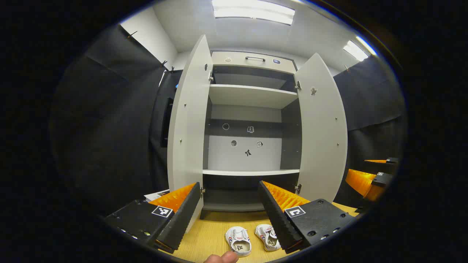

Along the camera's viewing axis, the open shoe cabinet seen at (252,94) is 0.585 metres out.
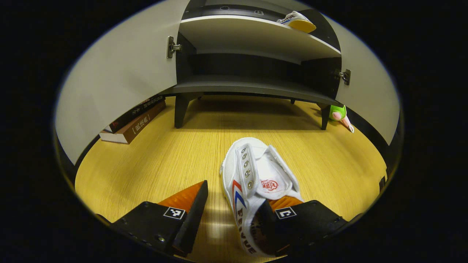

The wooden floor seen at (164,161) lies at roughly 0.191 metres from the camera.
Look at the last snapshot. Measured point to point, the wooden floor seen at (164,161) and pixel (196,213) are 0.153 metres apart.
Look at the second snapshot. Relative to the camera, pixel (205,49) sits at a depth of 0.329 metres.
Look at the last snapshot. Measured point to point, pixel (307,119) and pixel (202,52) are 0.487 metres apart.
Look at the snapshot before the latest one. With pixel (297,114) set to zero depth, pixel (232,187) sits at 0.115 metres.
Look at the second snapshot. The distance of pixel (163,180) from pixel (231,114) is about 0.280 metres.
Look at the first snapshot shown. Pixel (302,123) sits 0.482 metres from the camera.
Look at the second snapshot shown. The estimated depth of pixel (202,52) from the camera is 0.339 metres.
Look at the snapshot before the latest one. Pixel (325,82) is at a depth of 0.299 metres.
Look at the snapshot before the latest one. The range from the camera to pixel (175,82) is 0.954 metres.
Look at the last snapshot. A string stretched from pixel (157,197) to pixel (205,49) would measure 0.521 metres.
